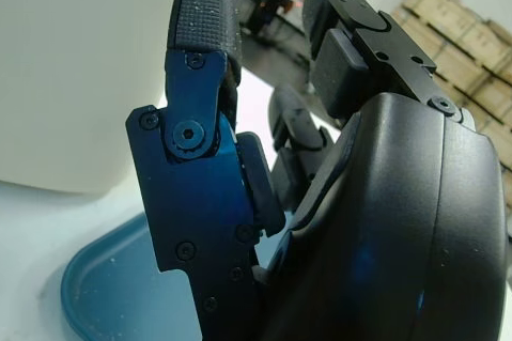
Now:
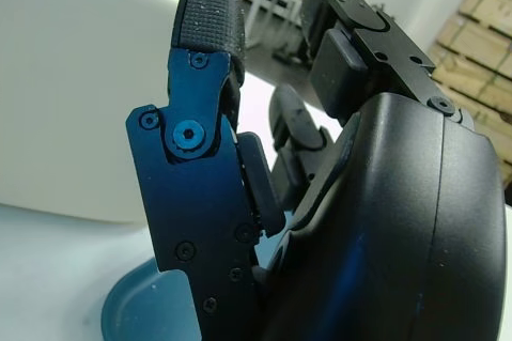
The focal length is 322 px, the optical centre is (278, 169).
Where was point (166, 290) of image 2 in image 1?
[125, 263]
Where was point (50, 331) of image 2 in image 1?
[2, 306]
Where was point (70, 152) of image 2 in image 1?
[21, 113]
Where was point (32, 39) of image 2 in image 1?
out of view
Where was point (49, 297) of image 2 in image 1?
out of view
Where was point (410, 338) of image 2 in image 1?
on the gripper
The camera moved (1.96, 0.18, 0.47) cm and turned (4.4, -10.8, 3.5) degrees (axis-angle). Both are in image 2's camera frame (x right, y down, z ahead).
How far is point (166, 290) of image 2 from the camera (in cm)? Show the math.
In image 1: (125, 263)
Lens distortion: small
Without the rotation = (125, 263) rotated by (-4.4, 10.8, -3.5) degrees = (197, 290)
Parallax in x = 197 - 166 = 31 px
Pixels from centre = 197 - 278 = -81 px
Depth = (focal length · move right - pixels from centre · move ahead) / parallax = (322 · 1.96 - (-81) · 0.47) / 31 = (631.12 - (-38.07)) / 31 = 669.19 / 31 = 21.6 cm
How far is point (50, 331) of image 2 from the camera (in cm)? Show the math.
In image 1: (2, 306)
Lens distortion: small
Without the rotation = (2, 306) rotated by (-4.4, 10.8, -3.5) degrees = (95, 330)
Parallax in x = 95 - 50 = 45 px
Pixels from centre = 95 - 278 = -183 px
Depth = (focal length · move right - pixels from centre · move ahead) / parallax = (322 · 1.96 - (-183) · 0.47) / 45 = (631.12 - (-86.01)) / 45 = 717.13 / 45 = 15.9 cm
